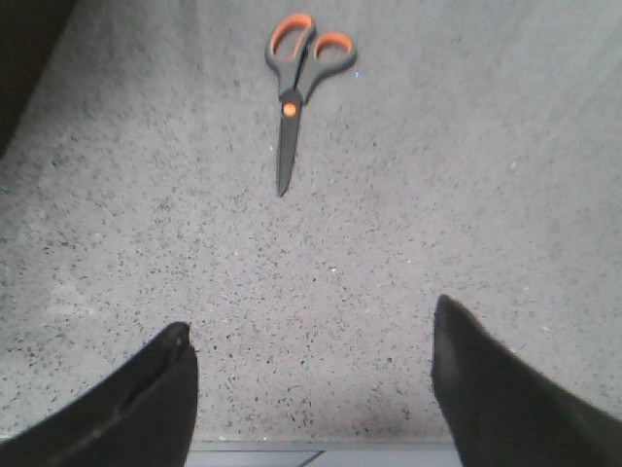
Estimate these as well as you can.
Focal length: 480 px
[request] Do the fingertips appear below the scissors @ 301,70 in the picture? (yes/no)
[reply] Yes.
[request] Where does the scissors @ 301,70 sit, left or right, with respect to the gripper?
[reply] left
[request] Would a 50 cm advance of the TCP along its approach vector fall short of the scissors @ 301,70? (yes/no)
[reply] No.
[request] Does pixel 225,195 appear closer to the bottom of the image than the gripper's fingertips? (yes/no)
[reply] No.
